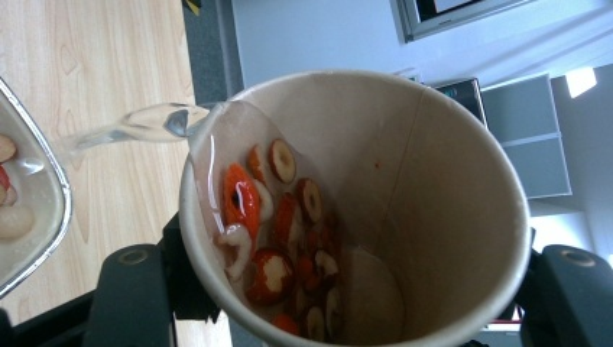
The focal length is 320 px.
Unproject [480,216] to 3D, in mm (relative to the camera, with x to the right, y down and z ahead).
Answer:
(46, 11, 82)

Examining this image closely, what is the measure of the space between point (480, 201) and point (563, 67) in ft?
7.21

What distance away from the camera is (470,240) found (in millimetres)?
85

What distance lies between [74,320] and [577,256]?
0.10m

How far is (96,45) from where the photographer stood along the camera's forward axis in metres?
0.35

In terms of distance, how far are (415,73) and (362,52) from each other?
0.848ft

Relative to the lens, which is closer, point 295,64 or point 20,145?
point 20,145

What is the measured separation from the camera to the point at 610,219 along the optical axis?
6.764 feet

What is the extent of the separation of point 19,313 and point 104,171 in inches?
5.63

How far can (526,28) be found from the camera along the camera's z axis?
1178 mm

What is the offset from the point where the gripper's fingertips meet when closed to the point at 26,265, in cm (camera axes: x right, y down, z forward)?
(-14.7, 3.9, 4.2)

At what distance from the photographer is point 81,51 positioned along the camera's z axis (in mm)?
337

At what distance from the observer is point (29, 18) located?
0.30m

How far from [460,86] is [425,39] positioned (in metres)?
0.47

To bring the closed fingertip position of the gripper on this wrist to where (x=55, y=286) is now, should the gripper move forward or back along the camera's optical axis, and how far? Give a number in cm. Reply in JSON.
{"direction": "forward", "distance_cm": 16.1}

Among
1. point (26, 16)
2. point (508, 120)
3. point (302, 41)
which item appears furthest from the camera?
point (508, 120)

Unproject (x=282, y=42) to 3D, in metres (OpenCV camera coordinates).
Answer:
(-0.116, -0.662, 1.586)

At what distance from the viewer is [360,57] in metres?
1.43

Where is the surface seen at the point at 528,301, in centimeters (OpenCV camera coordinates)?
(4.9, 2.8, 6.8)

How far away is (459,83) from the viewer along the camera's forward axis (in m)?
1.65

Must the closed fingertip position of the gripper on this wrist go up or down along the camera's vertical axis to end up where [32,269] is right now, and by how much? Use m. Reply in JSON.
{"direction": "down", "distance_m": 0.041}

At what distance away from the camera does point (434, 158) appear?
9.8 cm

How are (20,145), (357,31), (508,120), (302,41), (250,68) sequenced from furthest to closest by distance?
(508,120)
(250,68)
(302,41)
(357,31)
(20,145)

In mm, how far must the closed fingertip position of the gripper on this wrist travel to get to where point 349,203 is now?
34

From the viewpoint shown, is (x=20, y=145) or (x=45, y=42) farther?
(x=45, y=42)

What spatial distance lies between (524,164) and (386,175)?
208.4cm

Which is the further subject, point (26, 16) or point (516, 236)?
point (26, 16)
